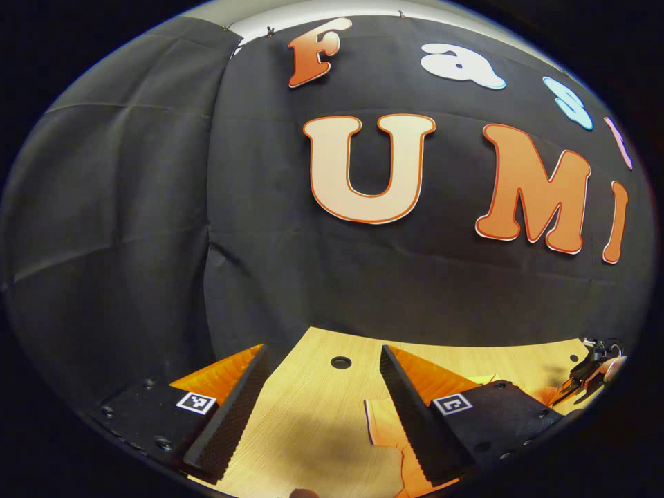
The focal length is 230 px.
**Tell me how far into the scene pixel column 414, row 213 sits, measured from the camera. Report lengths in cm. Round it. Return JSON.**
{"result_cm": 48}

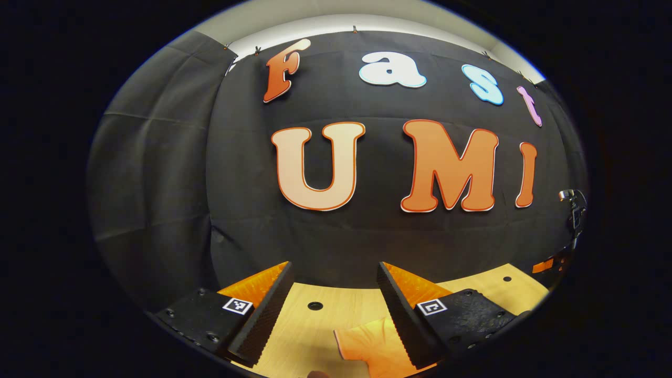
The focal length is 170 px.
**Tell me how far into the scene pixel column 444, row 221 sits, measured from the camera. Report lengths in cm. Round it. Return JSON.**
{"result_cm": 46}

